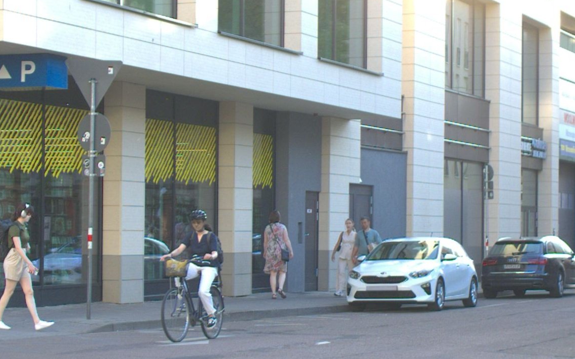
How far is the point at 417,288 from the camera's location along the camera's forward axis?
107ft

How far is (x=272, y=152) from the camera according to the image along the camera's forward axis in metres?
36.0

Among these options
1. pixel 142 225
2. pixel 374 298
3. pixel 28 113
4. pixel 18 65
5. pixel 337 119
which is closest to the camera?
pixel 18 65

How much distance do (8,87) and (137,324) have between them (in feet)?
14.0

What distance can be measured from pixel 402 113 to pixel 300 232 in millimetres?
3715

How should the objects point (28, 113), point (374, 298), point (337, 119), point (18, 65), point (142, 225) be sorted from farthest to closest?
point (337, 119), point (374, 298), point (142, 225), point (28, 113), point (18, 65)

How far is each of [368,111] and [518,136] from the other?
16.7 meters

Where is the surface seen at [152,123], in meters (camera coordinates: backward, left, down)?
(-30.18, 2.35, -0.97)

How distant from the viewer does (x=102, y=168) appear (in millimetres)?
25301

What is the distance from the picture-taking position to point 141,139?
1173 inches

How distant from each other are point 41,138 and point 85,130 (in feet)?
4.87

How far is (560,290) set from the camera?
40.7 meters

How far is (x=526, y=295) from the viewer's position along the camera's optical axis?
4088 cm

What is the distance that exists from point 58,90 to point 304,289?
1295 cm

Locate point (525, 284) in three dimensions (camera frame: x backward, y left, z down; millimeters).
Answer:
(-40703, -5573, 2456)

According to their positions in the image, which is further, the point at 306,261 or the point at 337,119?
the point at 337,119

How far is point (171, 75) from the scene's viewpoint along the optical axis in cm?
2784

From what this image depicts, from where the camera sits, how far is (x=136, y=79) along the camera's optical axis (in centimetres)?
2548

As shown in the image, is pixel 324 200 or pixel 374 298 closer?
pixel 374 298

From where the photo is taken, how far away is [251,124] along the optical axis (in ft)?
112

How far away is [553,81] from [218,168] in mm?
26829

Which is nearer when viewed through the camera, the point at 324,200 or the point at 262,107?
the point at 262,107

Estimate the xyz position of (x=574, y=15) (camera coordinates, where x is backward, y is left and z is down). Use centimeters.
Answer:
(-5893, -970, -551)
